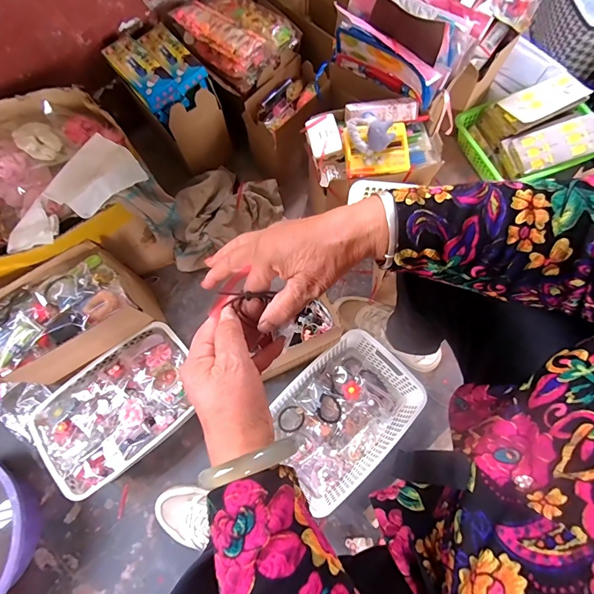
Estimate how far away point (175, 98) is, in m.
0.769
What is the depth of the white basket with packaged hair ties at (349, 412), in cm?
68.6
